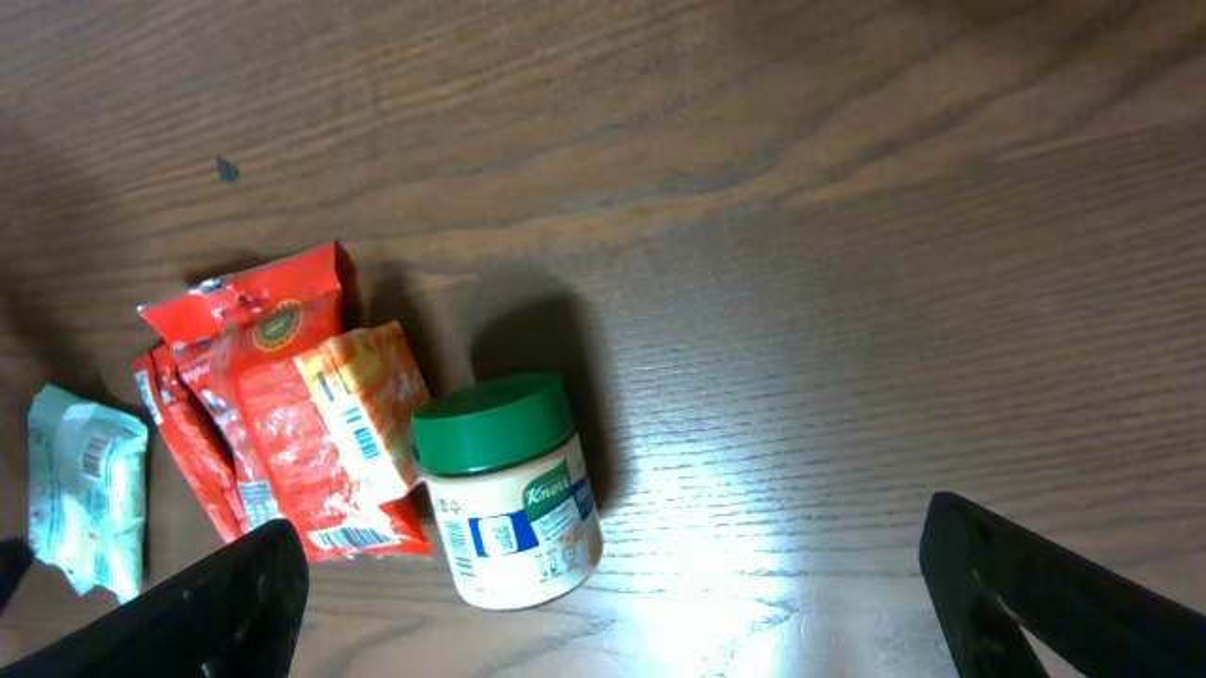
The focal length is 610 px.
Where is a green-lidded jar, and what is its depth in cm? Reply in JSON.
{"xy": [496, 432], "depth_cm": 23.2}
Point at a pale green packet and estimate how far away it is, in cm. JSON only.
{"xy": [85, 435], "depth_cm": 35.6}
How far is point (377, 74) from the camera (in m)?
0.280
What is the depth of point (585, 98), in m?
0.257
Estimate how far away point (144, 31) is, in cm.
31.0
